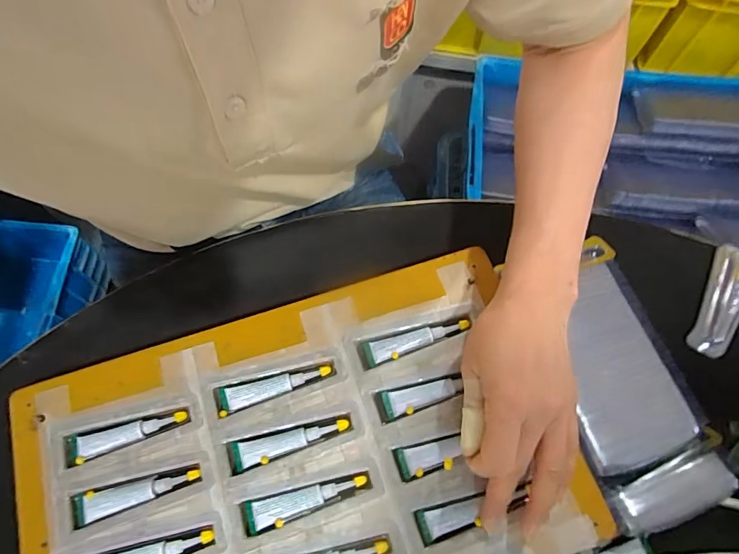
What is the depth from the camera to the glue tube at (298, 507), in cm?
31.5
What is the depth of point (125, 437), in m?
0.328
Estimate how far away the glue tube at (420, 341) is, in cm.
35.2
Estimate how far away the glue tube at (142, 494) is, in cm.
31.9
